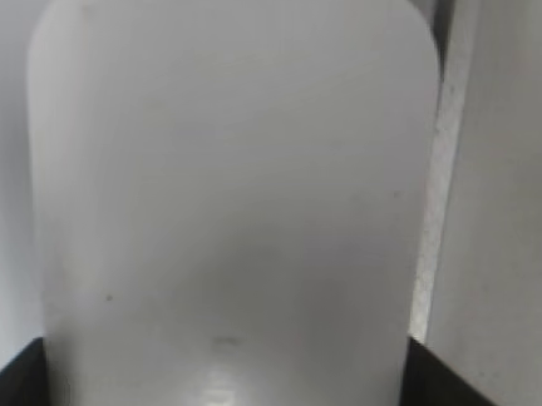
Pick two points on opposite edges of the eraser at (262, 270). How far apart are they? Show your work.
True size ≈ 6.0 cm
Edges: (44, 270), (414, 270)
Apparent size = 414 - 44 = 370 px
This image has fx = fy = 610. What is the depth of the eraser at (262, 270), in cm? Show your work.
Distance from the camera = focal length * true size / apparent size = 610 * 6.0 / 370 = 9.9 cm
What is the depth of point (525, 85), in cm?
12.6
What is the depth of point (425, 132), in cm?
9.2
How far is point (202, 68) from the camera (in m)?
0.090
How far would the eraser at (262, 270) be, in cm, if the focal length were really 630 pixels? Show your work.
Distance from the camera = focal length * true size / apparent size = 630 * 6.0 / 370 = 10.2 cm
